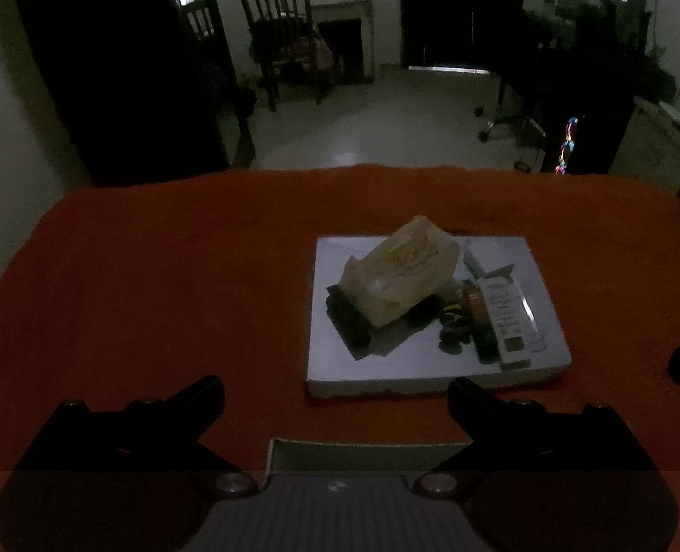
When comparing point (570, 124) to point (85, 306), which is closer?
point (85, 306)

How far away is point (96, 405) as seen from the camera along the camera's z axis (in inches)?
16.77

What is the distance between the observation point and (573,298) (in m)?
0.483

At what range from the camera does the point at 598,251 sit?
0.542m

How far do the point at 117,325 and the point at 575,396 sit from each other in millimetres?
736

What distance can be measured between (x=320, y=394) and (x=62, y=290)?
618mm

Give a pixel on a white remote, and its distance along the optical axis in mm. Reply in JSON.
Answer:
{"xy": [504, 319], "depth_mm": 424}

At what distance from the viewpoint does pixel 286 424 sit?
0.408m

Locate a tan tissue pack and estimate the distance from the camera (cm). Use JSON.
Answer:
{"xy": [401, 272], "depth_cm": 42.2}

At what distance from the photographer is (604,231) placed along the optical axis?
57.5 centimetres

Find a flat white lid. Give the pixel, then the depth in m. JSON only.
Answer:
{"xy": [424, 361], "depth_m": 0.416}

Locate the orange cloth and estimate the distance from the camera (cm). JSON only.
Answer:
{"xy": [152, 291], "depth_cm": 56.9}

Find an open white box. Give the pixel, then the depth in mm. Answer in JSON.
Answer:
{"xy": [363, 455], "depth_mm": 273}

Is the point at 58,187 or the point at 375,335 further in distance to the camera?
the point at 58,187

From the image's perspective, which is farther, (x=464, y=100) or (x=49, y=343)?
(x=464, y=100)

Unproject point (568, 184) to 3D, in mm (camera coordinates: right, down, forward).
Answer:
(530, -222, 673)

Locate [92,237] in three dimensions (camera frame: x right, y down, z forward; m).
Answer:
(-0.599, -0.103, 0.695)

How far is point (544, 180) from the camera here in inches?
26.93

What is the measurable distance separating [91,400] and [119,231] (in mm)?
417

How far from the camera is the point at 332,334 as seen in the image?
0.452 meters

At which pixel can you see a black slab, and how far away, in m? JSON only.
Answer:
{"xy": [347, 317], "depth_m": 0.461}

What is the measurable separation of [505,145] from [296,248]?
155.4 cm

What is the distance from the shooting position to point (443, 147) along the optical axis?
167.9cm
